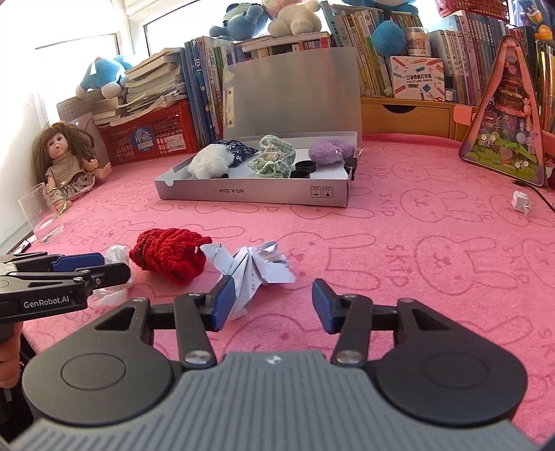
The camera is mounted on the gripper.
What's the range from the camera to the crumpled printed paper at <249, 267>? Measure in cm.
18.9 centimeters

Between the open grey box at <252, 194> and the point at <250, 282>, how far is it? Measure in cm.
16.8 centimeters

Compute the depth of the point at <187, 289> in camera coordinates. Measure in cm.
22.0 centimeters

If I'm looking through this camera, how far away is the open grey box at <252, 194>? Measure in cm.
33.2 centimeters

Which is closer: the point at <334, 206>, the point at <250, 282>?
The point at <250, 282>

